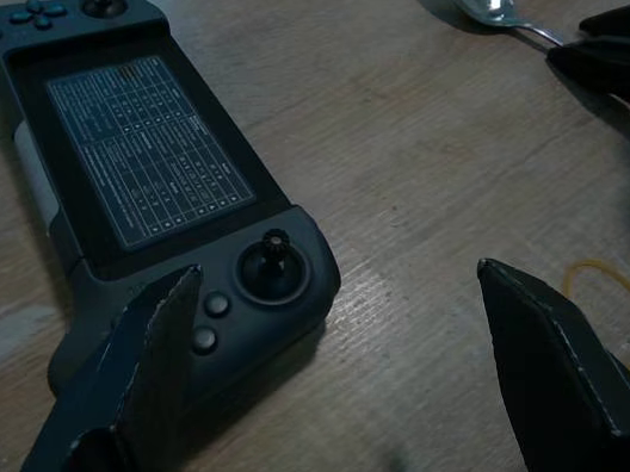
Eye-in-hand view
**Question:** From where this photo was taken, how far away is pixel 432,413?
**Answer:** 16.5 cm

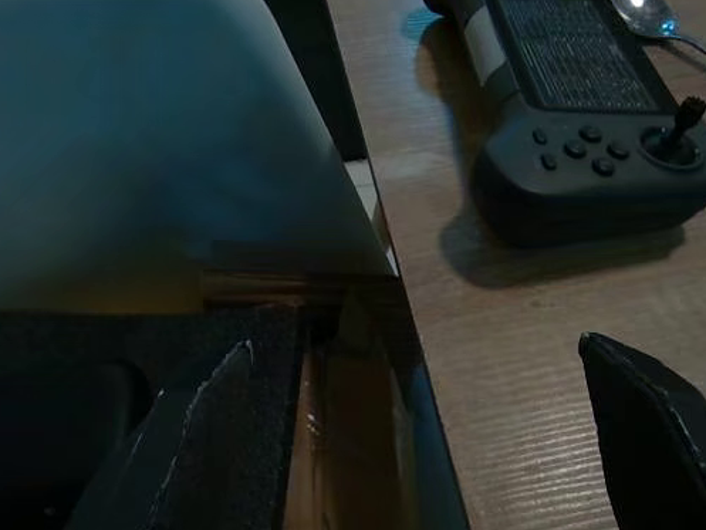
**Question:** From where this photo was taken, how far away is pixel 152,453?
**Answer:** 7.1 cm

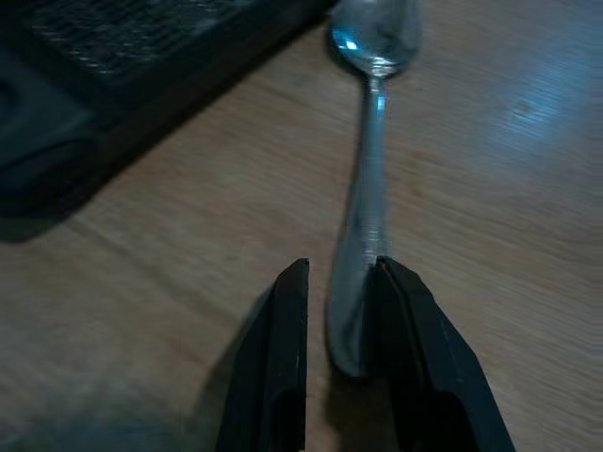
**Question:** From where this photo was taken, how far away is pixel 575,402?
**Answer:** 9.8 cm

